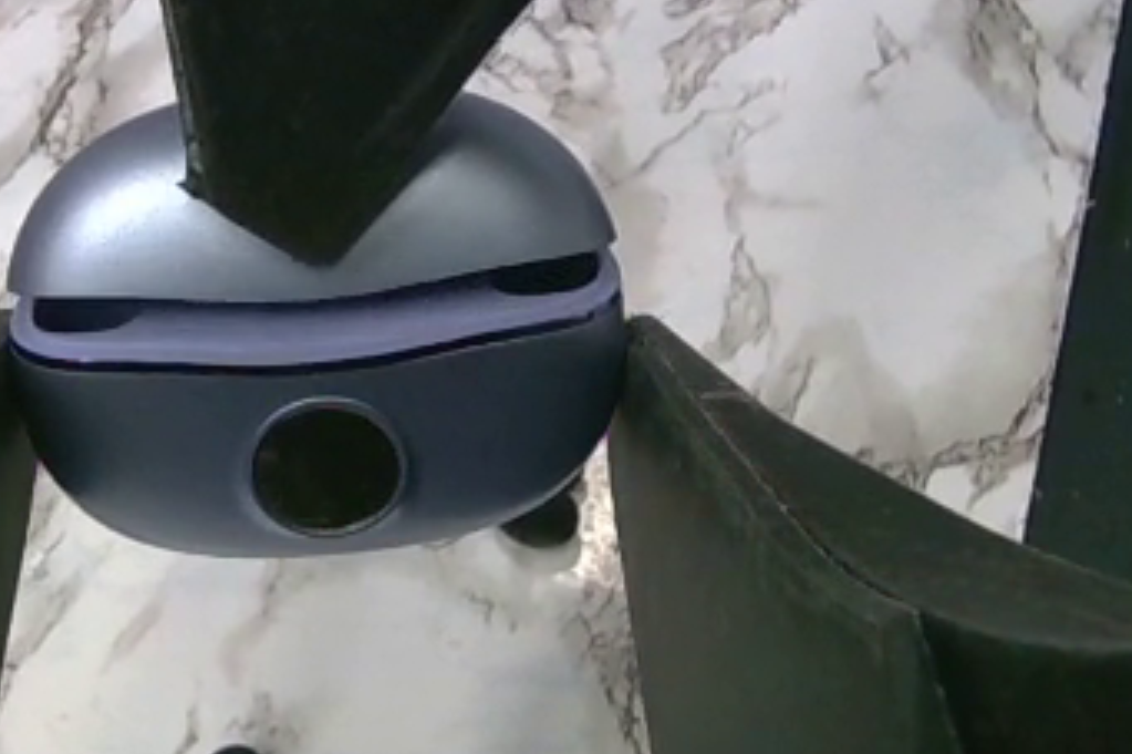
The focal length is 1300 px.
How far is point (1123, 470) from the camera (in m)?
0.301
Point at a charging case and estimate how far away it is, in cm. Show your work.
Location: (234, 396)
Edges: (15, 342), (621, 316)
Span in pixels = √((621 − 15)² + (342 − 316)²) = 607 px
Real span ≈ 5.9 cm
Distance = focal length × real span / span in pixels = 1300 × 5.9 / 607 = 12.6 cm
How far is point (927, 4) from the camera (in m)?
0.400
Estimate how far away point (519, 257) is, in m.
0.121
